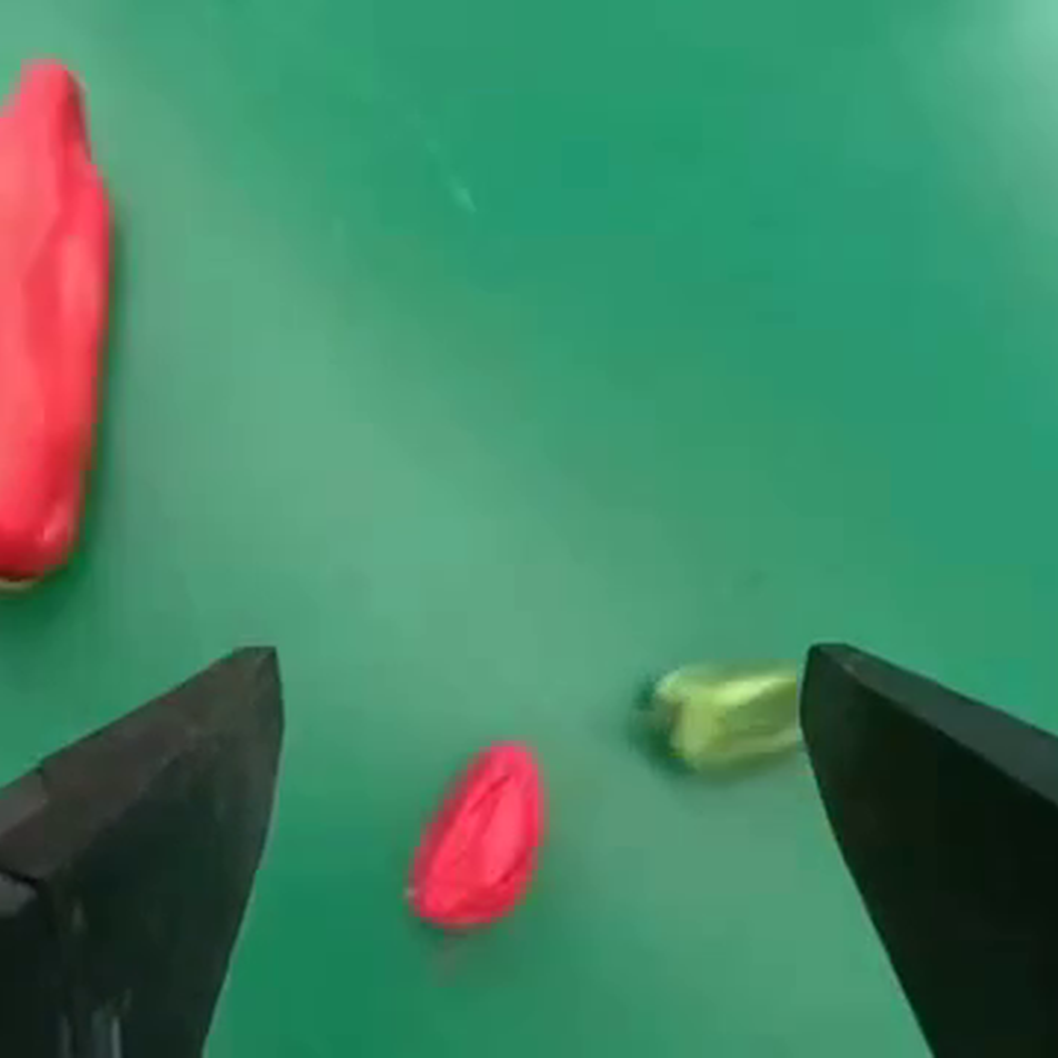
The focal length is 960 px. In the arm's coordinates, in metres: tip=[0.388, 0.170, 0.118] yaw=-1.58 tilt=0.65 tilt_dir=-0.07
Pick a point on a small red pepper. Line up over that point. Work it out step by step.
Small red pepper: pixel (480, 833)
Where the gripper would land: (483, 753)
Error right in the picture ~ -0.001 m
Error up in the picture ~ -0.018 m
Picture right, in the arm's axes = (cos(yaw), sin(yaw)) = (cos(-1.58), sin(-1.58)) = (-0.009, -1.000)
Picture up, in the arm's axes = (-sin(yaw), cos(yaw)) = (1.000, -0.009)
Move = error right * picture right + error up * picture up = -0.001 * (-0.009, -1.000) + (-0.018) * (1.000, -0.009) = (-0.018, 0.001) m
New position = tip + move = (0.388, 0.170) + (-0.018, 0.001) = (0.370, 0.171) m
Distance to move = sqrt((-0.018)**2 + 0.001**2) = 0.018 m
Lined up to begin with (within 0.02 m)? 0.018 < 0.02, so yes
